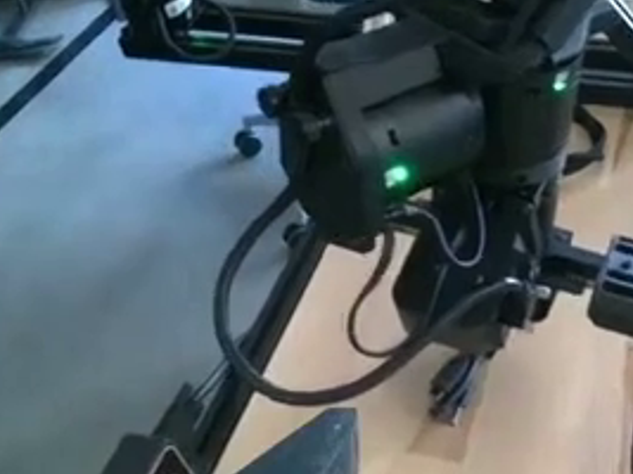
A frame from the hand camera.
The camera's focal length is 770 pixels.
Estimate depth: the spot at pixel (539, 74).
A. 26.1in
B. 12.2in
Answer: B.
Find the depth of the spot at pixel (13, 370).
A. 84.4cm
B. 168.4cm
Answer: B.
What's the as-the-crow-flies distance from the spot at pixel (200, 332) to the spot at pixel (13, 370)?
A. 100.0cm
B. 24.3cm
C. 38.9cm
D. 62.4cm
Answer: C.
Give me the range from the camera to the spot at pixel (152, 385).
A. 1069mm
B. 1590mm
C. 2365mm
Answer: B.
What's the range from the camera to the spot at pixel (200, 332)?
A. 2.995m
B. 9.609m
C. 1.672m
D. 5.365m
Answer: C.
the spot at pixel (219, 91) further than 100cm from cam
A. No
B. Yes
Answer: B.
